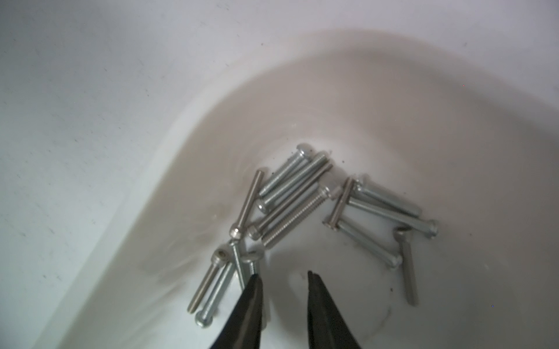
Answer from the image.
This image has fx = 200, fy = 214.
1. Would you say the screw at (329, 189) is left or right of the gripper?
It's right for the screw at (329, 189).
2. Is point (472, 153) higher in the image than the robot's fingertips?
Yes.
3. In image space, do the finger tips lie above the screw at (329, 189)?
No.
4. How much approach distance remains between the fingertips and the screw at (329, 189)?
Approx. 1.1 inches.
